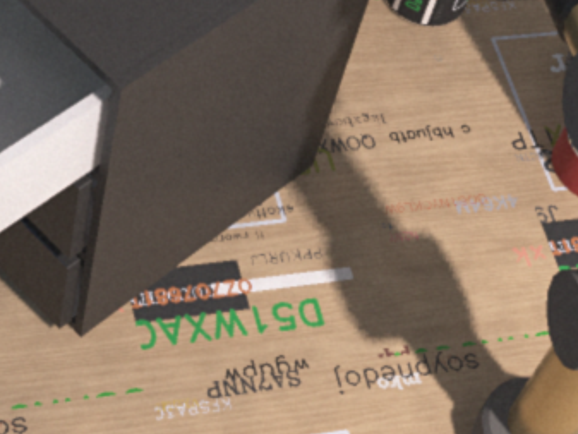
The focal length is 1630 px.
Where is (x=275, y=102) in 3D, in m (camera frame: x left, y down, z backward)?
(0.010, -0.080, -1.143)

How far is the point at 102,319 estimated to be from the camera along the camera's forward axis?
119.0 centimetres

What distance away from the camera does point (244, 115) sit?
1117mm

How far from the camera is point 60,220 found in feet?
3.509

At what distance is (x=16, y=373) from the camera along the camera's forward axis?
1.158 metres

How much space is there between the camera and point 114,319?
119.6 cm

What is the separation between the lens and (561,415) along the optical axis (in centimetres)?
110.9

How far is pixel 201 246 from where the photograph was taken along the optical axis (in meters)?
1.241

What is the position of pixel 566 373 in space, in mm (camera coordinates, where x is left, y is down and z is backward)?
(-180, 101, -1074)

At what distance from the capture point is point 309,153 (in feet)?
4.196

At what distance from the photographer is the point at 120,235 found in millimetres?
1101
